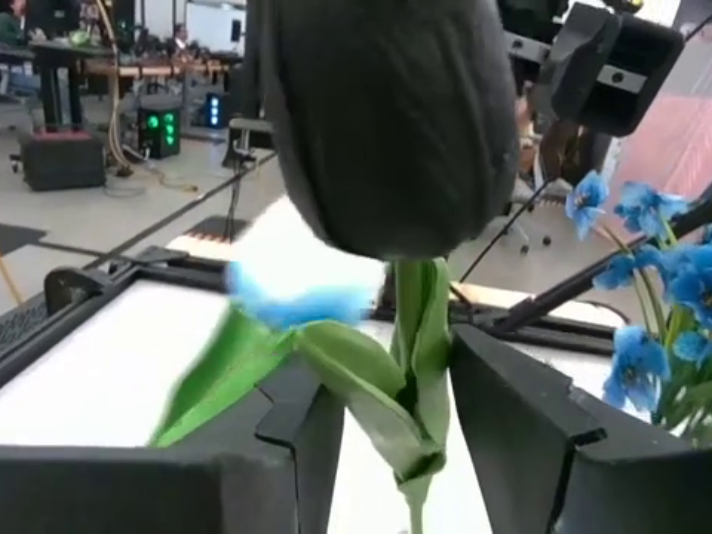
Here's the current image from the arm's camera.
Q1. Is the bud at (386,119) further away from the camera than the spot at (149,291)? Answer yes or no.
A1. no

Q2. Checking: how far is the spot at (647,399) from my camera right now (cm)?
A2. about 19.6 cm

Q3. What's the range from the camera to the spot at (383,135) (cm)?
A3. about 6.6 cm

